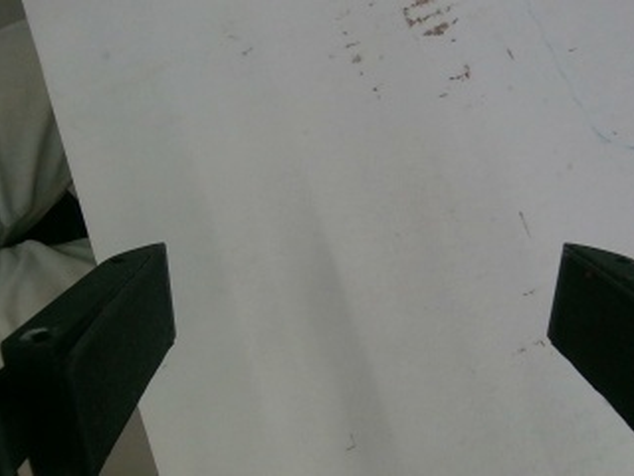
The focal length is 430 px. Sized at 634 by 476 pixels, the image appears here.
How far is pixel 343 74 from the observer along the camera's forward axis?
0.263 meters

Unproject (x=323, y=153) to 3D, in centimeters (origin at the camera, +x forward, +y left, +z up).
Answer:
(25.4, -0.4, 5.0)

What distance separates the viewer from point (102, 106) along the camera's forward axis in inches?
10.25

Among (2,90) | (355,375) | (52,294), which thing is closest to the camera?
(355,375)

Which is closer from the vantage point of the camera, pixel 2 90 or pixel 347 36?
pixel 347 36

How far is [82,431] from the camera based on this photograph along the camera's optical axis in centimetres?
6.2

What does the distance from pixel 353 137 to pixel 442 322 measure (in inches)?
4.63

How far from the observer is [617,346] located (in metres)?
0.076

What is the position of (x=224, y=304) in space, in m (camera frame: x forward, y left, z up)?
(0.240, 0.051, -0.037)

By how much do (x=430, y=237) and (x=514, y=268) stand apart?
5.0 centimetres

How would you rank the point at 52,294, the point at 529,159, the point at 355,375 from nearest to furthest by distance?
the point at 355,375 → the point at 529,159 → the point at 52,294

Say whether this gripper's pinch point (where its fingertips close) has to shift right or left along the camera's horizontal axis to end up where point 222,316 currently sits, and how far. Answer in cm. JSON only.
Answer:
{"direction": "left", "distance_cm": 6.2}

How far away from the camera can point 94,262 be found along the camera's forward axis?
0.374m

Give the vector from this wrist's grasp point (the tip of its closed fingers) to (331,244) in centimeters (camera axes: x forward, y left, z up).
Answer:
(13.3, 0.1, 0.3)

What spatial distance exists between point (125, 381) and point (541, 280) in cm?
23.0

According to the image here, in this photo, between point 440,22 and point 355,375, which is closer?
point 355,375

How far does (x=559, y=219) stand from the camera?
246mm

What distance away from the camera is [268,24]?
0.268 m

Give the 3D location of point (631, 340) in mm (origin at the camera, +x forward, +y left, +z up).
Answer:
(73, -54, -17)

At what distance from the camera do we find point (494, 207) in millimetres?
248

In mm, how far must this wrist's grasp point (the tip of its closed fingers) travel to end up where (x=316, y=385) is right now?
141

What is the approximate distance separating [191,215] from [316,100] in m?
0.101

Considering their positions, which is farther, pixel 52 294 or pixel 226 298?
pixel 52 294

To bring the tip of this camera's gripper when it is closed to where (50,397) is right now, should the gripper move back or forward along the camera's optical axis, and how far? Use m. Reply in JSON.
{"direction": "back", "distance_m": 0.052}

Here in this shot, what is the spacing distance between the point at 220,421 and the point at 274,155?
0.151 meters

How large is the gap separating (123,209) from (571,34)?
294 mm

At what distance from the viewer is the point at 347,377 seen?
23.2cm
